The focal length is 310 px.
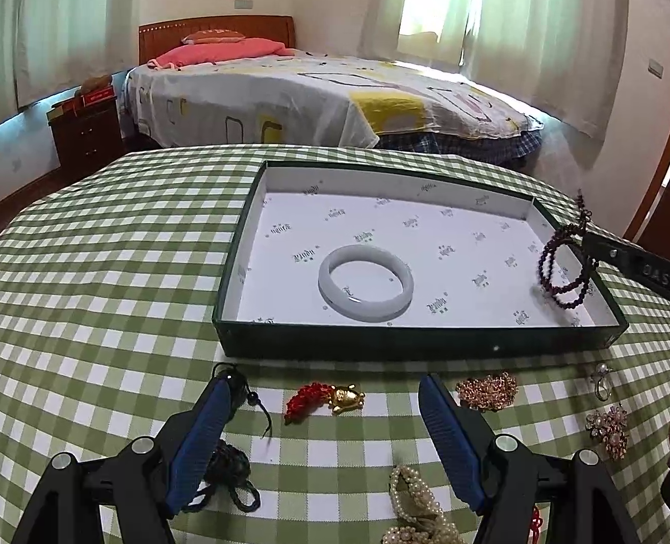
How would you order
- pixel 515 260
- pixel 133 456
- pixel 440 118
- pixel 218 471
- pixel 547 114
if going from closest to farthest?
pixel 133 456 → pixel 218 471 → pixel 515 260 → pixel 440 118 → pixel 547 114

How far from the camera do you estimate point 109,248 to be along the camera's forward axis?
0.236 m

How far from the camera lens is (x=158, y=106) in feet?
3.748

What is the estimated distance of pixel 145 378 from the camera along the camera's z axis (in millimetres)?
153

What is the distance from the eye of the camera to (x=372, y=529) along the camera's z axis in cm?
10.8

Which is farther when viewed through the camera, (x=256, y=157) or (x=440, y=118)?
(x=440, y=118)

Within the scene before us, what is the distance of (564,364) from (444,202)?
0.217m

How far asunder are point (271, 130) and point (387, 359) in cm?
64.3

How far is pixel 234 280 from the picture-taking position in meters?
0.191

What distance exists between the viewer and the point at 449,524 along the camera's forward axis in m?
0.104

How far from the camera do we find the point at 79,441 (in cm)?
11.2

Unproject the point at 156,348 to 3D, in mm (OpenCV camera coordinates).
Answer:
(-112, 46, 170)

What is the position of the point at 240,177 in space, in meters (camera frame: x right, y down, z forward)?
(-0.110, -0.113, 0.346)

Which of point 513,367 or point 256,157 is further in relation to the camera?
point 256,157

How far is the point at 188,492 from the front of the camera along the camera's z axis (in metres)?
0.060

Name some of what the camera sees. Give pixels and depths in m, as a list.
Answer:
- bed (320,97): 0.536 m
- table (81,276): 0.206 m

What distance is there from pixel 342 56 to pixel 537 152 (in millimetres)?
1528

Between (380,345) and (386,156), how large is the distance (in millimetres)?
389
